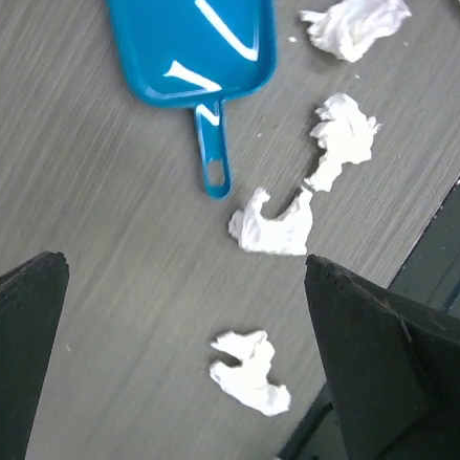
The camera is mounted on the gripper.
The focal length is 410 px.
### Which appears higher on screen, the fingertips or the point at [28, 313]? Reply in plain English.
The fingertips are higher in the photo.

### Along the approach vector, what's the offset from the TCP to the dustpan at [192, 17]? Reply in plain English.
The dustpan at [192, 17] lies ahead of the gripper tips, along the gripper axis, by 23.4 centimetres.

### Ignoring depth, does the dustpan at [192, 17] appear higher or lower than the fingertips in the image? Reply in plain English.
The dustpan at [192, 17] is higher in the image.

